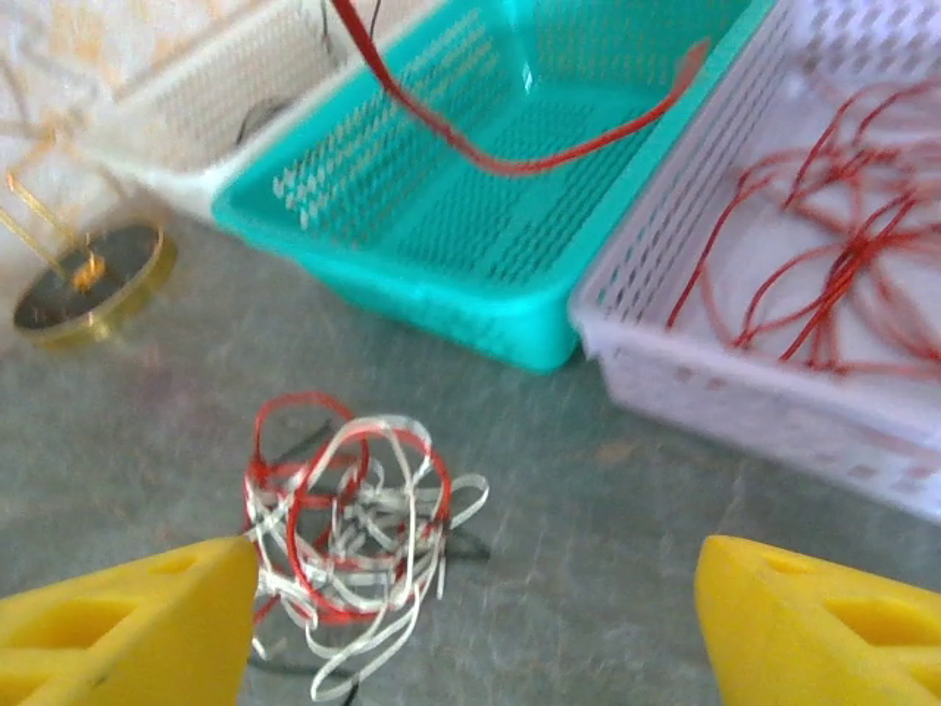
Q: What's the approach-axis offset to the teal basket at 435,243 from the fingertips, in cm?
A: about 36.0 centimeters
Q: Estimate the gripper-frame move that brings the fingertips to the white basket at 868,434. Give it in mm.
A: 141 millimeters right, 45 millimeters down and 102 millimeters forward
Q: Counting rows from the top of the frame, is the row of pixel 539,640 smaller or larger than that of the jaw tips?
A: larger
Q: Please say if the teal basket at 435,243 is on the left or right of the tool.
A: left
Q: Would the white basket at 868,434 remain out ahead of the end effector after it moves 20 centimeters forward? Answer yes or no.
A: no
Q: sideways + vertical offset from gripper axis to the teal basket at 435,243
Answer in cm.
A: 3.1 centimeters left and 4.8 centimeters down
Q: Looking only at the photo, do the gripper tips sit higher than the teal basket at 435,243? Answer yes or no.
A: no
